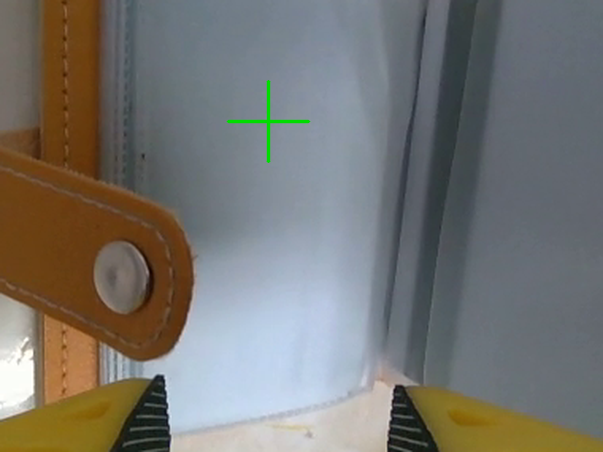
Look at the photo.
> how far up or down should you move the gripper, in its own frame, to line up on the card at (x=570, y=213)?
20 millimetres up
